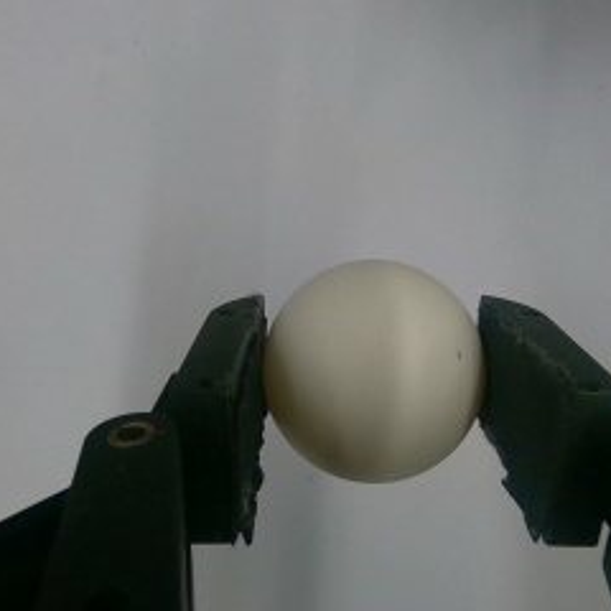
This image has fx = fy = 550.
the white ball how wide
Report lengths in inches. approx. 1.3 in
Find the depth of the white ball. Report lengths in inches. approx. 3.1 in
